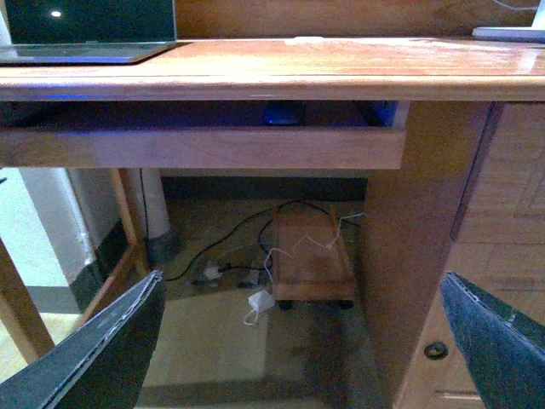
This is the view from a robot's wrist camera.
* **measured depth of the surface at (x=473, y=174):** 45.0 centimeters.
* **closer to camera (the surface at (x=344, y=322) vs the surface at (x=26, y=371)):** The surface at (x=26, y=371).
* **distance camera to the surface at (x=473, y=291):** 8.9 centimeters.
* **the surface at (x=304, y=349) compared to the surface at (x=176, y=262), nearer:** The surface at (x=304, y=349).
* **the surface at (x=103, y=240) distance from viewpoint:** 112.7 centimeters.
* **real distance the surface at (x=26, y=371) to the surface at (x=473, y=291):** 10.3 centimeters.
